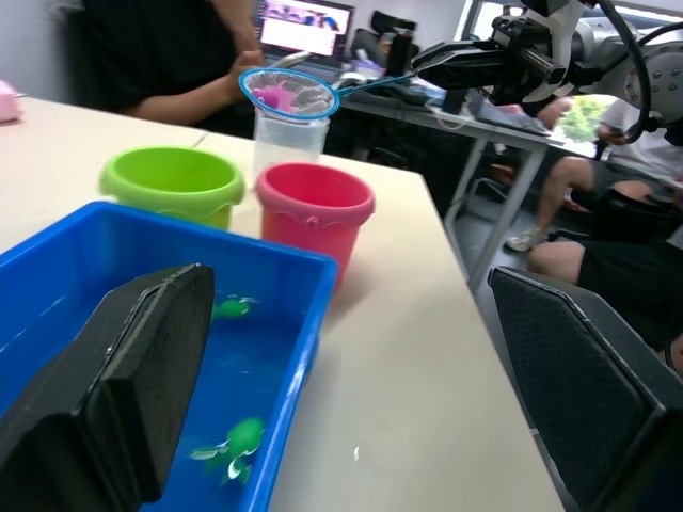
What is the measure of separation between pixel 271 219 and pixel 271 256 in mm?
75

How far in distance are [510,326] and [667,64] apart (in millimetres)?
373

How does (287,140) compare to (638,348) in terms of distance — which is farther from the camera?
(287,140)

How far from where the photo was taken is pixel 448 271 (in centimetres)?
49.8

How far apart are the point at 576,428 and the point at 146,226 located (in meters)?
0.317

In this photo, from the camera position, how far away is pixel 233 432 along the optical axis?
23.2 cm

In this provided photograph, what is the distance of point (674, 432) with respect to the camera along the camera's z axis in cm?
5.5

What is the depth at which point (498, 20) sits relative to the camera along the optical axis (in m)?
0.357

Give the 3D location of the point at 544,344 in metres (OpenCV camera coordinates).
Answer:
(0.038, 0.016, 0.077)

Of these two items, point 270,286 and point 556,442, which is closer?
point 556,442

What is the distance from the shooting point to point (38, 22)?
2.706ft

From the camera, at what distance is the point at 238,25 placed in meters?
1.008

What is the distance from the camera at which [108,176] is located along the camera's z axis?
0.334 metres

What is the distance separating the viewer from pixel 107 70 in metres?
0.908

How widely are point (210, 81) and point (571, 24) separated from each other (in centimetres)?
89.3

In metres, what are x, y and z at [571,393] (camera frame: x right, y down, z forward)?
(0.039, 0.023, 0.069)

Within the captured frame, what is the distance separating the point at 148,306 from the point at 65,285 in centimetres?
28.4

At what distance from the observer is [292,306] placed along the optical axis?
1.067ft

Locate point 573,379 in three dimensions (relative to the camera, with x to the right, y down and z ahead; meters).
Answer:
(0.039, 0.020, 0.069)

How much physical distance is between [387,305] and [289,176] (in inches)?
6.50

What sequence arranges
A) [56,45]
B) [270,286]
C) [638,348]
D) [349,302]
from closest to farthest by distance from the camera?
[638,348], [270,286], [349,302], [56,45]

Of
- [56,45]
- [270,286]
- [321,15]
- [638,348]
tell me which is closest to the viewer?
[638,348]

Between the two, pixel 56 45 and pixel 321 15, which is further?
pixel 321 15
